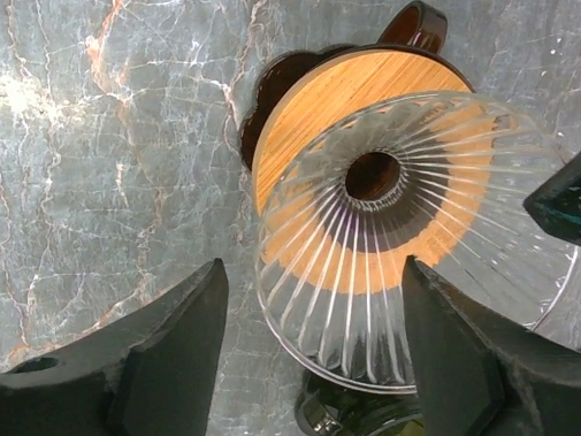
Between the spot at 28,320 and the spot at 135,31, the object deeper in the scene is the spot at 28,320.
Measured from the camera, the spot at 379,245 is 0.21 m away.
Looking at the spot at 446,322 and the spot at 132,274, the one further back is the spot at 132,274.
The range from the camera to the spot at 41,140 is 0.25 m.
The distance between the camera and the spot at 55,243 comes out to 0.27 m.
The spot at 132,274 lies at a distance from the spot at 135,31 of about 0.13 m.
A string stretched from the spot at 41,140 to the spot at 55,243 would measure 0.06 m.
